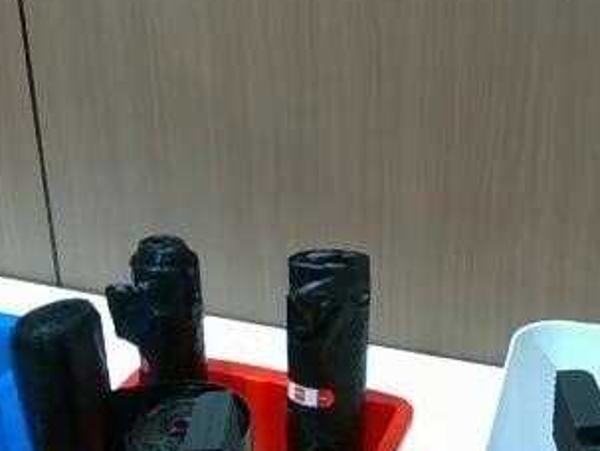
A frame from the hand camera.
* **depth to the spot at (474, 398):** 594 millimeters
* **sensor-to-spot at (513, 388) distance:** 432 millimeters
* **the spot at (511, 208) depth from viewpoint:** 575 millimeters
* **the spot at (527, 307) to the spot at (513, 388) dist:** 180 millimeters
* **the spot at (400, 273) range from camera:** 634 millimeters
